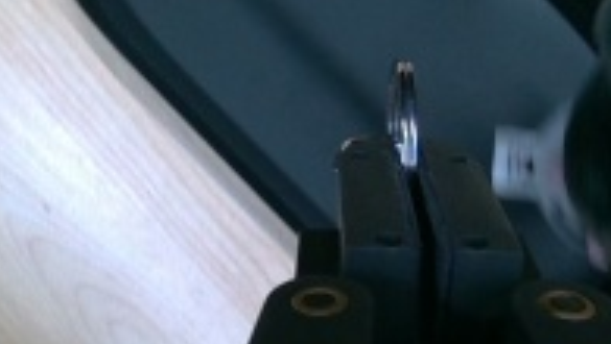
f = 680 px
closest to lens, the surface at column 430, row 295 or the surface at column 161, row 317: the surface at column 430, row 295
the surface at column 14, row 54 camera range: 12.2 in
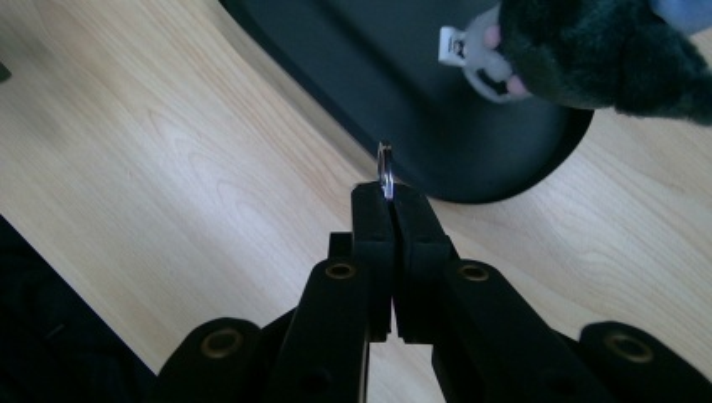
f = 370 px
closest to lens, the surface at column 244, row 151 or the dark plush charm near column 605, row 51: the dark plush charm near column 605, row 51
the surface at column 230, row 150 camera range: 10.6 in
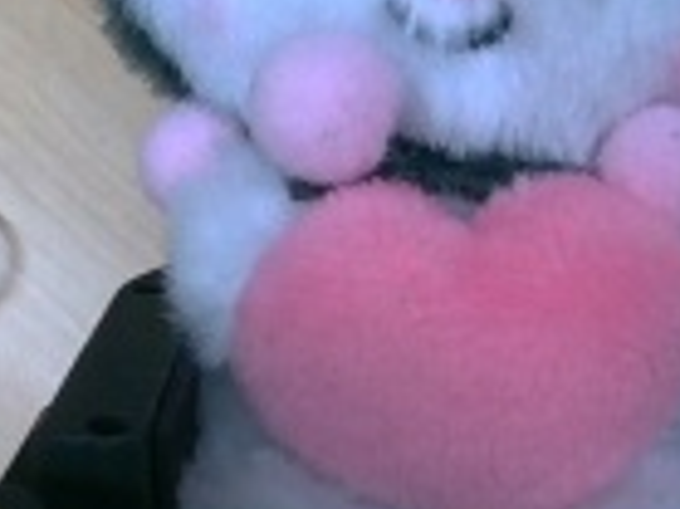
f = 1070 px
the surface at column 364, row 105 camera range: 3.1 in
